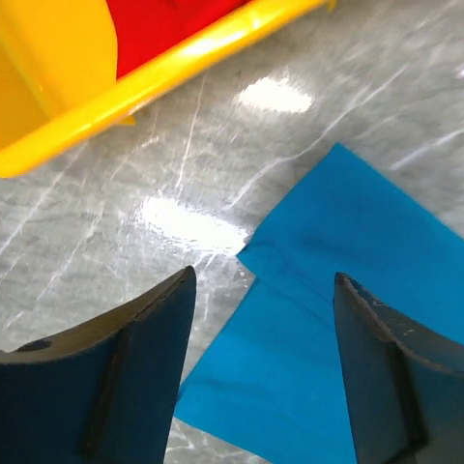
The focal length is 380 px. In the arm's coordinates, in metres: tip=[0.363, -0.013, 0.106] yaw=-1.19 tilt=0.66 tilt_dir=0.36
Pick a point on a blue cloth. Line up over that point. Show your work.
Blue cloth: pixel (264, 391)
Spot straight below the gripper: (269, 230)
Offset right in the image ~ -0.004 m
Offset up in the image ~ -0.118 m
Image right, in the arm's axes = (cos(yaw), sin(yaw)) = (cos(-1.19), sin(-1.19)) = (0.372, -0.928)
Image up, in the arm's axes = (-sin(yaw), cos(yaw)) = (0.928, 0.372)
Move = offset right * image right + offset up * image up = -0.004 * (0.372, -0.928) + (-0.118) * (0.928, 0.372) = (-0.111, -0.040) m
Goal = tip + move = (0.363, -0.013) + (-0.111, -0.040) = (0.252, -0.053) m
Length of the move = sqrt((-0.111)**2 + (-0.040)**2) = 0.118 m
Lined up to begin with (within 0.02 m)? 0.118 >= 0.02, so no
